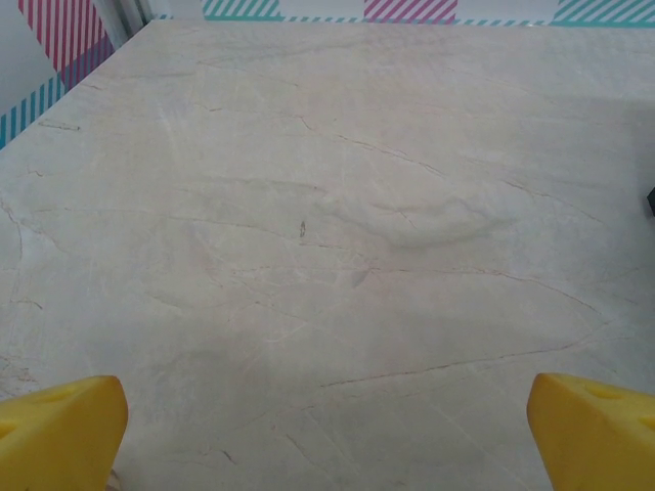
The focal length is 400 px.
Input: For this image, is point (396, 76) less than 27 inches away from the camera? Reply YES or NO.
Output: YES
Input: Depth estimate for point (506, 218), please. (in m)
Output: 0.201
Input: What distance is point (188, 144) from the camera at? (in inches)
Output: 10.3
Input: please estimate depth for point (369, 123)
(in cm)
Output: 26.3
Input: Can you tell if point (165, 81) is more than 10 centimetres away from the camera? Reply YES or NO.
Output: YES
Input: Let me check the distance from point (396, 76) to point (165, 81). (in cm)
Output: 18.3
